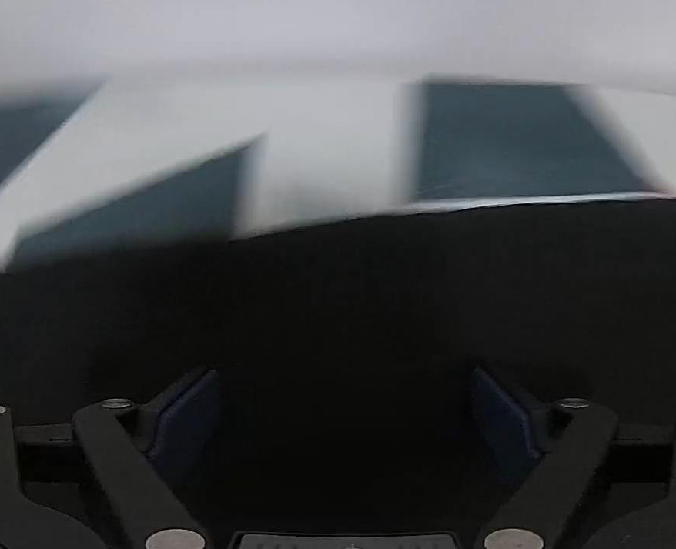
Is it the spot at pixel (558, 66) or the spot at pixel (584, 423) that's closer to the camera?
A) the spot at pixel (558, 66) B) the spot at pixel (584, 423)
B
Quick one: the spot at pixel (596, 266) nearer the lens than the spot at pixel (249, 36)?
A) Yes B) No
A
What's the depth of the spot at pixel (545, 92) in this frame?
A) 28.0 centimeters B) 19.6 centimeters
A
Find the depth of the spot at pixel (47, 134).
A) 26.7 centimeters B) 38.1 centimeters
A
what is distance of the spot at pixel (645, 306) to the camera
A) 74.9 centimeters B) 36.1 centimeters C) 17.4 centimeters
C
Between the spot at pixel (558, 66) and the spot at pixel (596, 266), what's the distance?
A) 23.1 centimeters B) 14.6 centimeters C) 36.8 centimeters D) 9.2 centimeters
B
